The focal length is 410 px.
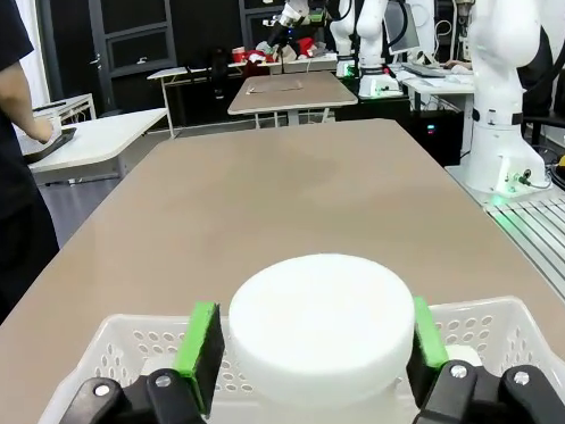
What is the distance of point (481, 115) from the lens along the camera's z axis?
2.564 ft

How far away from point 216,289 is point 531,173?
0.745m

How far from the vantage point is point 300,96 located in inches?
79.00

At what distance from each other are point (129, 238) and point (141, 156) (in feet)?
12.005

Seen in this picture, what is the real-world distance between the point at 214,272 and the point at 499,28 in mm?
651

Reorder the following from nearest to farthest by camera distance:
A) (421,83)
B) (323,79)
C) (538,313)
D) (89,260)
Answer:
(538,313), (89,260), (421,83), (323,79)

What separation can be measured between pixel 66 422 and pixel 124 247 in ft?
1.534

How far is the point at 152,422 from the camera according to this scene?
95 millimetres

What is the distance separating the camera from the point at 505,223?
72.9 centimetres

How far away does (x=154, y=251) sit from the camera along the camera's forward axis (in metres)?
0.503

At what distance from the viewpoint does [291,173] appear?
701 mm

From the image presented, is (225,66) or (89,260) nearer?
(89,260)

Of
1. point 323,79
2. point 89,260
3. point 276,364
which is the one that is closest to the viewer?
point 276,364

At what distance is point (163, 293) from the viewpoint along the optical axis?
417mm

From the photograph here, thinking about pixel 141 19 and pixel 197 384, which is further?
pixel 141 19

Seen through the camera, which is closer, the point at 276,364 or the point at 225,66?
the point at 276,364

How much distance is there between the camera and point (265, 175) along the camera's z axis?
706 millimetres

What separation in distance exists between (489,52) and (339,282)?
78.7 cm

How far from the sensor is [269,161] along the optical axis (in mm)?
772

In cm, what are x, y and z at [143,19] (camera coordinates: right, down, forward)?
(-160.3, -215.6, 415.0)

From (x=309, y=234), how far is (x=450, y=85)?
1709mm

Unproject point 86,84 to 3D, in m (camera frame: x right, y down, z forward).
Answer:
(-2.387, -1.516, 4.451)

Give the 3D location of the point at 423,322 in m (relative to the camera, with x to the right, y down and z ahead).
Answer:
(0.043, 0.034, 0.118)
